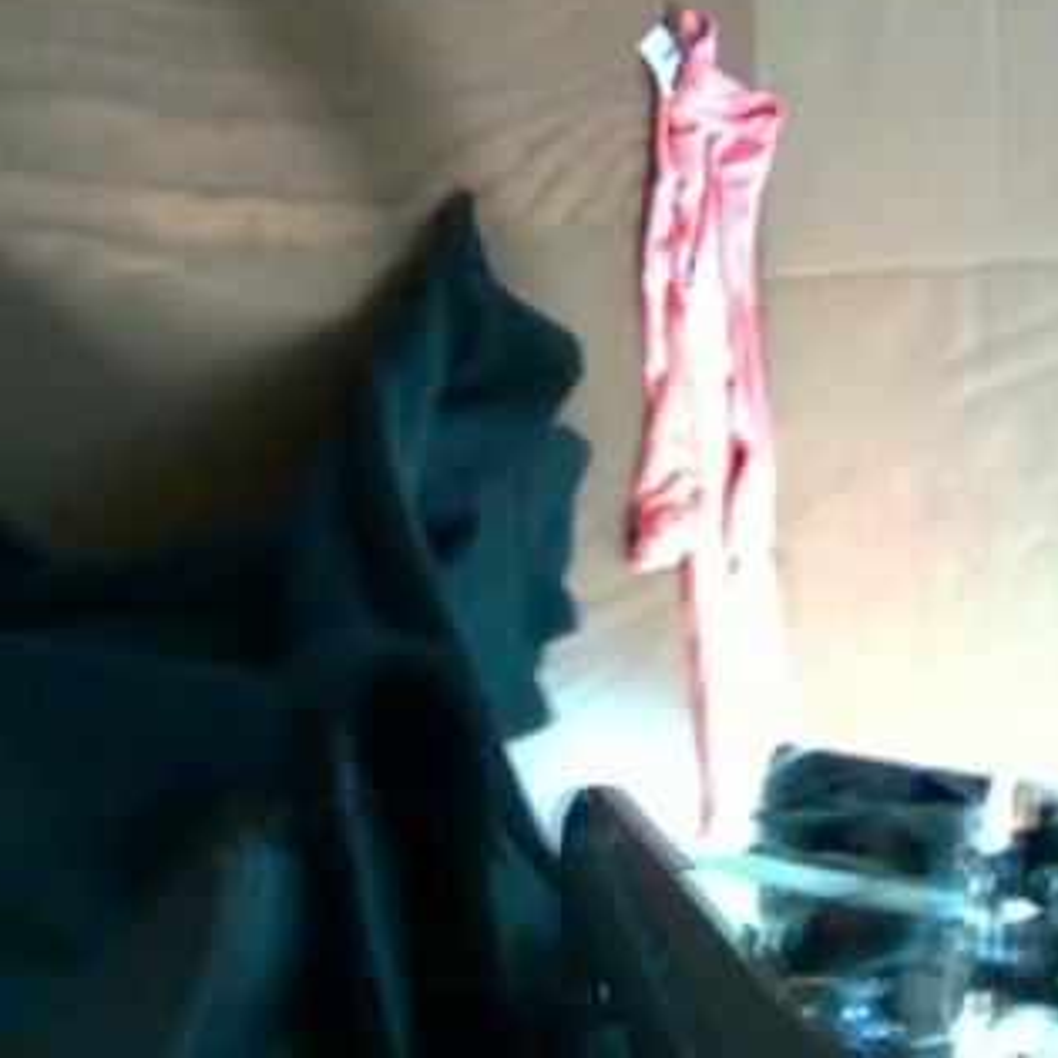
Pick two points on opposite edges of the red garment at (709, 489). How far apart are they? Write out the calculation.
Actual span ≈ 56.3 cm
Opposite edges: (701, 18), (715, 817)
Apparent span = √((715 - 701)² + (817 - 18)²) = 799 px
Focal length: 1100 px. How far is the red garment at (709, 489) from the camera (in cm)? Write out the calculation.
Distance = focal length × actual span / apparent span = 1100 × 56.3 / 799 = 77.5 cm
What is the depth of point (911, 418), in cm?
83.7
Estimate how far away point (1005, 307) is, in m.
0.790
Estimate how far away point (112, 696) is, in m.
0.160
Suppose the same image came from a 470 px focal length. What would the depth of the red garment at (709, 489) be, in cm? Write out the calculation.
Distance = focal length × actual span / apparent span = 470 × 56.3 / 799 = 33.1 cm
